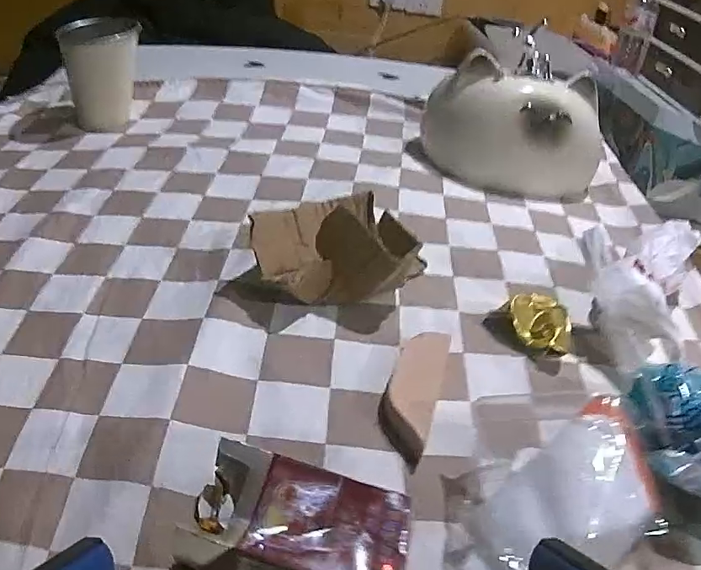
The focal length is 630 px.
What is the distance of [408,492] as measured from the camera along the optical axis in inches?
11.05

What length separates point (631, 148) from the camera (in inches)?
43.38

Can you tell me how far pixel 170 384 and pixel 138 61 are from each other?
0.638 metres

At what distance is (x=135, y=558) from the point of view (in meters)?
0.231

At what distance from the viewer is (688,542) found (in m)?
0.271

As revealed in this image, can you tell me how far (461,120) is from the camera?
546 mm

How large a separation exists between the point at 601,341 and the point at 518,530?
0.198 meters

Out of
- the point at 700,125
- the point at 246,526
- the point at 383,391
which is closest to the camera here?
the point at 246,526

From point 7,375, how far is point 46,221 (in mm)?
171

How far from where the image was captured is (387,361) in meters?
0.354

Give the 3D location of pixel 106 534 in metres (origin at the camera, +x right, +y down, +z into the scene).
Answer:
(-0.104, 0.103, 0.237)

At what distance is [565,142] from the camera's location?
0.540 meters

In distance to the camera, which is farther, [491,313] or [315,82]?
[315,82]

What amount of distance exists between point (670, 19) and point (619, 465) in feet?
3.805

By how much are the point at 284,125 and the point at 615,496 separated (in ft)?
1.585

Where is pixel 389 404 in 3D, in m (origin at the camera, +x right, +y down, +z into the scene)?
(0.020, 0.060, 0.311)

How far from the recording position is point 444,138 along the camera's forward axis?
22.16 inches

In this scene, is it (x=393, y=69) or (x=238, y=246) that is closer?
(x=238, y=246)

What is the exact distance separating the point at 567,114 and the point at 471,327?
0.265m

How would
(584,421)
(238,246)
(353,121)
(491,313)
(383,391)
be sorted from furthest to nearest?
(353,121) > (238,246) > (491,313) > (383,391) > (584,421)

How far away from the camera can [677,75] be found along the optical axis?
1.062m

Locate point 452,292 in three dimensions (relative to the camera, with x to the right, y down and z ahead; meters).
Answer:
(0.068, 0.004, 0.420)

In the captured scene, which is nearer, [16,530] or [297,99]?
[16,530]
